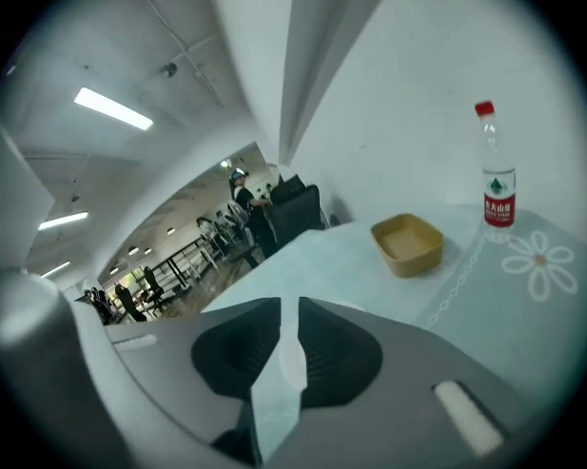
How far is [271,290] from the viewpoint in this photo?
0.40 metres

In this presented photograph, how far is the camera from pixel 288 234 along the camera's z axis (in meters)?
1.24

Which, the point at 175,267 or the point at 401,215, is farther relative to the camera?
the point at 175,267

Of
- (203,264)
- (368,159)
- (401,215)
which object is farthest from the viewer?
(203,264)

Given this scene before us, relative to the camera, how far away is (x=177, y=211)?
12.845ft

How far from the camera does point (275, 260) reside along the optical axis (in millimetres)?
570

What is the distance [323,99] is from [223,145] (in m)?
2.79

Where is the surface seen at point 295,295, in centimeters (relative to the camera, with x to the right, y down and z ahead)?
(0.5, 14.8, 33.4)

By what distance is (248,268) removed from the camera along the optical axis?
2.65 meters

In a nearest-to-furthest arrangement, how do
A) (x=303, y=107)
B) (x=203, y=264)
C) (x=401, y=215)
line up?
(x=401, y=215) → (x=303, y=107) → (x=203, y=264)

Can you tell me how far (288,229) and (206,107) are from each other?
3.22 meters

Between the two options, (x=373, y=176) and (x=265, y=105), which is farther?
(x=265, y=105)

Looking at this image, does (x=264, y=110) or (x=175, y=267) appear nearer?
(x=264, y=110)

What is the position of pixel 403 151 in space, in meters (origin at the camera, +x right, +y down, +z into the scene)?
(0.402, -0.298, 0.403)

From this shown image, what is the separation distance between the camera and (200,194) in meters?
3.90

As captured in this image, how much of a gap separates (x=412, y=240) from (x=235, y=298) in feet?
1.79

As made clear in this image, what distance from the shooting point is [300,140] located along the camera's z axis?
1307 mm

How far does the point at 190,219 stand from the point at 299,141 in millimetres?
4374

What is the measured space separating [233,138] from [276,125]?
2.01 metres

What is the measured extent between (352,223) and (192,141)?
3.63m

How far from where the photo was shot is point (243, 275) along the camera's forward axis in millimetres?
2499

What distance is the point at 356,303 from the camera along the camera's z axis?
231 mm

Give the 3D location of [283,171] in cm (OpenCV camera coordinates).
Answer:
(-22.6, -136.8, 296.4)
